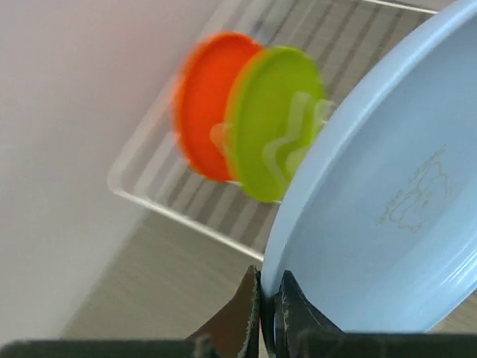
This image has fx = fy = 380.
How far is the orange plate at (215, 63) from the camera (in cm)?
36.9
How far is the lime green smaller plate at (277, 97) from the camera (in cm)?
38.0
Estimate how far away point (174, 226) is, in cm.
45.2
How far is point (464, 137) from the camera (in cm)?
16.9
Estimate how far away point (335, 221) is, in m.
0.150
